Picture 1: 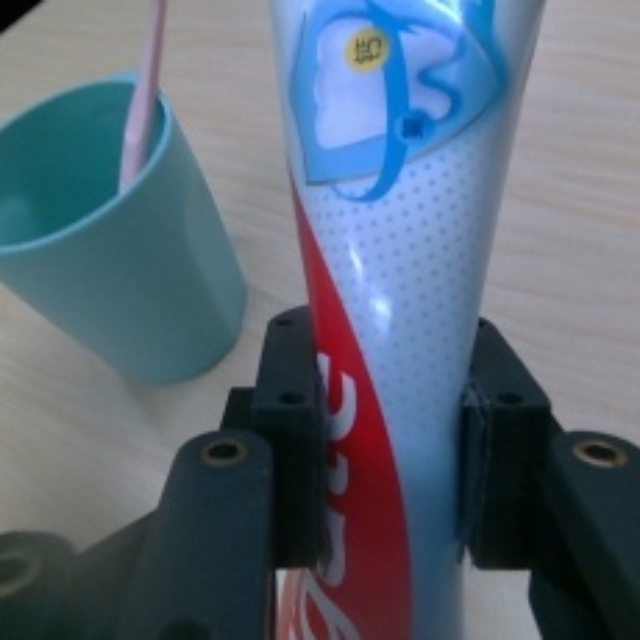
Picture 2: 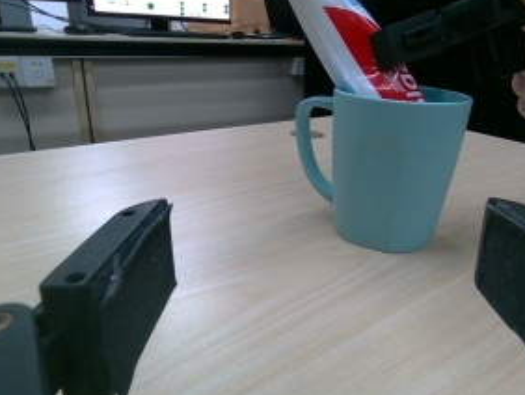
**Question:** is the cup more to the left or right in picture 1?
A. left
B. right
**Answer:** A

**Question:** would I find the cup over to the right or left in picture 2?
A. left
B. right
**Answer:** B

